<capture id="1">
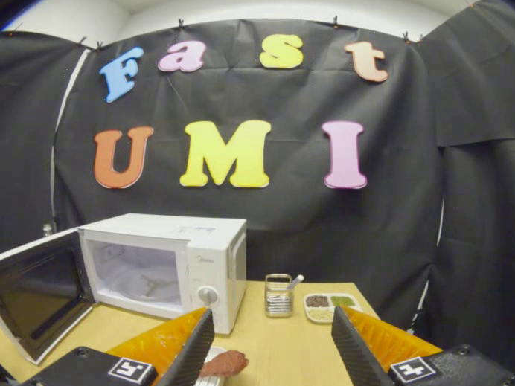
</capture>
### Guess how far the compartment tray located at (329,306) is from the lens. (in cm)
Around 56.6 centimetres.

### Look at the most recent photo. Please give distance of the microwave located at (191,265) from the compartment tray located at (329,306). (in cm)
Best guess: 39.8 centimetres.

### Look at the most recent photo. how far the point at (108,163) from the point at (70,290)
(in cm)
Around 64.9 centimetres.

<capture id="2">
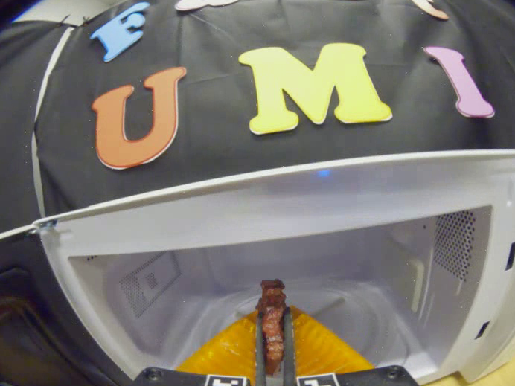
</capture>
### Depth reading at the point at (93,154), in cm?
It's about 48.9 centimetres away.

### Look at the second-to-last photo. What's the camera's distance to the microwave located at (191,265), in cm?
About 44.7 centimetres from the camera.

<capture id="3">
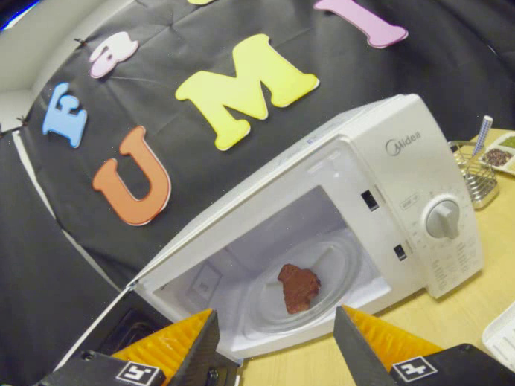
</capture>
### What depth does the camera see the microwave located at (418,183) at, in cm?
The microwave located at (418,183) sits about 17.2 centimetres away.

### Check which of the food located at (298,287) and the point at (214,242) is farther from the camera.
The food located at (298,287) is the more distant one.

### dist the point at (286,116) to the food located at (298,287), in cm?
It comes to 48.6 centimetres.

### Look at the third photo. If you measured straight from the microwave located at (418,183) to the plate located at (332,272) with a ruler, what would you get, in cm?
Best guess: 26.4 centimetres.

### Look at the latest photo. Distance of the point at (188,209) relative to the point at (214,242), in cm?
I get 47.9 centimetres.

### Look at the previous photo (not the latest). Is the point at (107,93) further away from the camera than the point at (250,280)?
yes

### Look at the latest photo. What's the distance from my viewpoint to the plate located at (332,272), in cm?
Depth: 37.6 centimetres.

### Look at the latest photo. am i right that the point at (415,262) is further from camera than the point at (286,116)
no

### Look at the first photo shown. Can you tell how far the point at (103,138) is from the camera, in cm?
Close to 89.0 centimetres.

